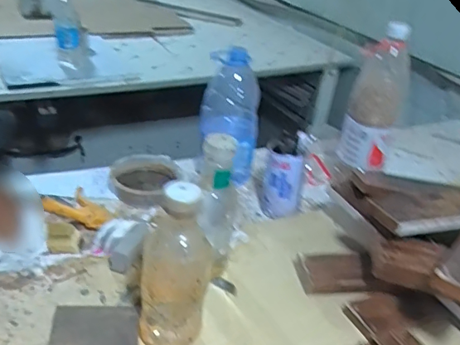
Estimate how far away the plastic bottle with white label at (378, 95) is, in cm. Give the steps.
Edges: (402, 22), (354, 168)
Real size ≈ 26.3 cm
Apparent size = √((402 − 354)² + (168 − 22)²) = 154 px
Focal length ≈ 480 px
Depth = focal length × real size / apparent size = 480 × 26.3 / 154 = 82.0 cm
